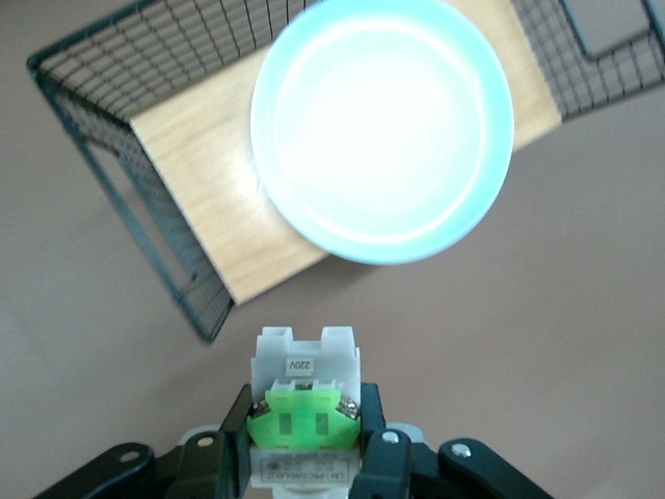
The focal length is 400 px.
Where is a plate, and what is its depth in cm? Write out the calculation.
Position in the image: (381, 120)
Edge pixels: (250, 132), (512, 132)
Apparent size = 512 - 250 = 262 px
True size ~ 18.6 cm
Distance = focal length * true size / apparent size = 400 * 18.6 / 262 = 28.4 cm
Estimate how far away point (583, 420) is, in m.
0.521
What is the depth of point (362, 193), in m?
0.300
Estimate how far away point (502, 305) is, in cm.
49.1
